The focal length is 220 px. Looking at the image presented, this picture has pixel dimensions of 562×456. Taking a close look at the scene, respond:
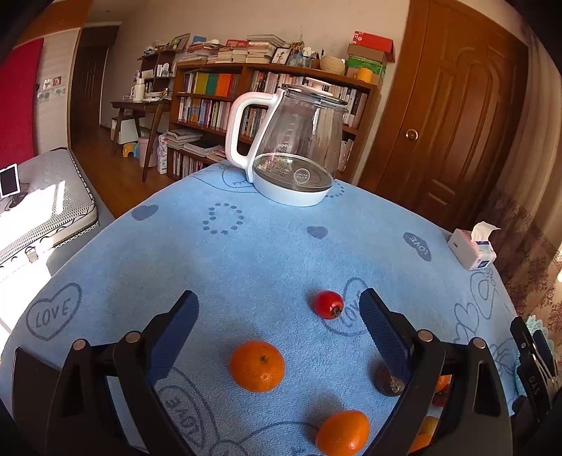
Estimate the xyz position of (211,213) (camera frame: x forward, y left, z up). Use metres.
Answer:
(0.279, 0.090, 0.024)

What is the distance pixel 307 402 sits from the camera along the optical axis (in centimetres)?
12.9

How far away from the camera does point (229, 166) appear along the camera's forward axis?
41.2 centimetres

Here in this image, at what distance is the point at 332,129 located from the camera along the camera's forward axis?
0.320 metres

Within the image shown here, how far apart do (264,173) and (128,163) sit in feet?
8.026

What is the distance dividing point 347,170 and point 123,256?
1175mm

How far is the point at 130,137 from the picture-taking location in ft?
6.918

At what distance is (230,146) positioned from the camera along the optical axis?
0.332 metres

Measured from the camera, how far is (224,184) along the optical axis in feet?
1.135

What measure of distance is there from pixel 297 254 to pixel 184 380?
0.615 feet

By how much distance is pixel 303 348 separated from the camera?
16.9cm

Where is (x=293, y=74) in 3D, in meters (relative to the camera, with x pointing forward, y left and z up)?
(1.025, -0.088, 0.923)

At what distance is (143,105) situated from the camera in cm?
133.8

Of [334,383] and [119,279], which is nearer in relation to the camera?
[334,383]

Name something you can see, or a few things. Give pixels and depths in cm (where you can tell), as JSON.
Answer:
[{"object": "clear glass kettle", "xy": [298, 140]}, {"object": "round orange mandarin", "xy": [257, 366], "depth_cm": 12.3}, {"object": "small red fruit", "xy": [328, 304], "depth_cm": 19.2}]

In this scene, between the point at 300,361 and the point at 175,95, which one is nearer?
the point at 300,361

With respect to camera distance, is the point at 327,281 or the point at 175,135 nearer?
the point at 327,281

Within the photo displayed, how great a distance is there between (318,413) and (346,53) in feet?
4.774
